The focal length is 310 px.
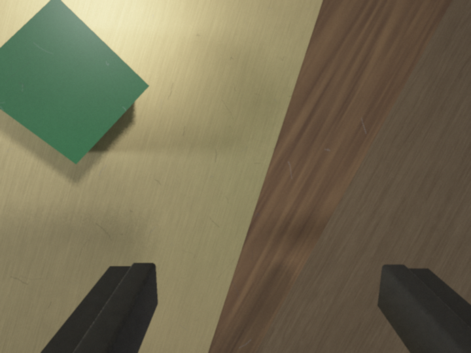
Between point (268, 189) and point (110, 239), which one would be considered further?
point (268, 189)

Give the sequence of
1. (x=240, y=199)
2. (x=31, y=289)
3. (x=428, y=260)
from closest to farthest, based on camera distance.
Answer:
1. (x=31, y=289)
2. (x=240, y=199)
3. (x=428, y=260)

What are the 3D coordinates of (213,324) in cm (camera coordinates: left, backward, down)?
(1.1, -16.8, 7.9)

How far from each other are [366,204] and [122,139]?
120.6 cm

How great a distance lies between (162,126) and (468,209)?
1.79 metres

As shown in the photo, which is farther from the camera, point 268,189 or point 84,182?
point 268,189

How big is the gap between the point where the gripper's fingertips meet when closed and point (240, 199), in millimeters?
62

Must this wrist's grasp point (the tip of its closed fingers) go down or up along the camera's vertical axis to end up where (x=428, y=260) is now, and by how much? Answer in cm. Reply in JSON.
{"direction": "down", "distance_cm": 35.3}

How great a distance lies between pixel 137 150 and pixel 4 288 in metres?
0.07

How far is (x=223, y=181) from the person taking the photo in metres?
0.15

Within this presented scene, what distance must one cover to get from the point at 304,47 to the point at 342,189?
0.09m

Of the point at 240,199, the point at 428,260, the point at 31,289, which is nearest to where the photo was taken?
the point at 31,289

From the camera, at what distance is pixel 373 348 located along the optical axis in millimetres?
1381

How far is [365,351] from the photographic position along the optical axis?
53.55 inches

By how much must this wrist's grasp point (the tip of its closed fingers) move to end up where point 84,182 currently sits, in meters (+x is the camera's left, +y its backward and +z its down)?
(0.073, -0.024, -0.034)

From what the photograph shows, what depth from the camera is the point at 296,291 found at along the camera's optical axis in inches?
44.29

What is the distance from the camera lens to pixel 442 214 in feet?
4.64

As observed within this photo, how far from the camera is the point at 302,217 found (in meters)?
0.18

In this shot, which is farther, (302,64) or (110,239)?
(302,64)

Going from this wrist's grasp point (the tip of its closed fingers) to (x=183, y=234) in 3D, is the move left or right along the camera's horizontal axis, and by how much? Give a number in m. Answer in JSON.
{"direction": "left", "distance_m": 0.036}

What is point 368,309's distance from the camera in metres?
1.32

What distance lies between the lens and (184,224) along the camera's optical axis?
0.492 ft

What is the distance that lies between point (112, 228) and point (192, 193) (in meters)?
0.04

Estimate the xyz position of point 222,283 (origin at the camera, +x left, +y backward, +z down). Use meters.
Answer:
(0.006, -0.165, 0.057)

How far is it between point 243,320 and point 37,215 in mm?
118

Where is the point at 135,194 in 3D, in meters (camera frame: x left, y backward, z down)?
(0.044, -0.137, 0.008)

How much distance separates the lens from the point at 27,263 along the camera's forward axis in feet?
0.41
